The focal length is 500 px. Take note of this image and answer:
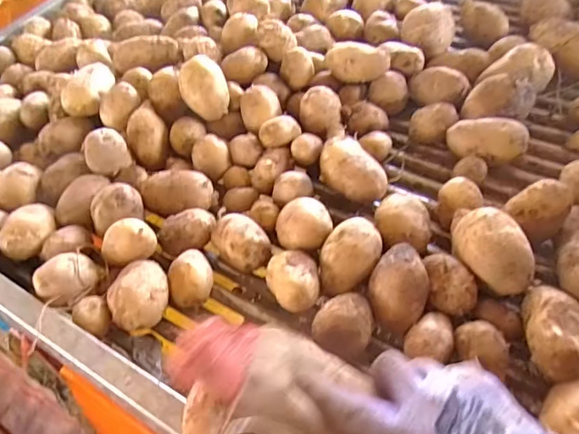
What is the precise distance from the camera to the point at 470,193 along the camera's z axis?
0.53m

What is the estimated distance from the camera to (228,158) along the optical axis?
0.60 m

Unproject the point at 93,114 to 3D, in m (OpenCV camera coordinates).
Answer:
(-0.259, -0.135, 0.645)

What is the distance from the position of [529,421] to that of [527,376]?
158 millimetres

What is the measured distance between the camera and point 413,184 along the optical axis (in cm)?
60.5

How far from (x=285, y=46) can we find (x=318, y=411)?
20.40 inches

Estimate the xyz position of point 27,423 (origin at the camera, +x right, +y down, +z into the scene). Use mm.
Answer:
(-432, 341, 800)

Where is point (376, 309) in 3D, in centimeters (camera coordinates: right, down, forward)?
(7.9, 8.5, 46.1)

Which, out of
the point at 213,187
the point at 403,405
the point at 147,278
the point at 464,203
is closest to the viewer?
the point at 403,405

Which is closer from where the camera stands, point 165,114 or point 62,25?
point 165,114

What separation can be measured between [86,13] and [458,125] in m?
0.68

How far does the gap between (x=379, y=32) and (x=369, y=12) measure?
5.6 cm

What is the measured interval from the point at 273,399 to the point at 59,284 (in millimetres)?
281

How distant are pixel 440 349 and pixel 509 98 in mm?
333

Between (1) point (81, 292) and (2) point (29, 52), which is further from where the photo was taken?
(2) point (29, 52)

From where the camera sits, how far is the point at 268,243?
1.708ft

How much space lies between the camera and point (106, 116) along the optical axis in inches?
24.87

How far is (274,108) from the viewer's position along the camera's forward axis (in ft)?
2.06

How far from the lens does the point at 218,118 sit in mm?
624

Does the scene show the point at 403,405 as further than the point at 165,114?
No

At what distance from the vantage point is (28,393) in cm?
82.2

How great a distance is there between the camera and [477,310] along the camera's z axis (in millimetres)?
465

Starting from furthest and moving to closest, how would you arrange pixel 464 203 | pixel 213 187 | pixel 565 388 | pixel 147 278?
1. pixel 213 187
2. pixel 464 203
3. pixel 147 278
4. pixel 565 388
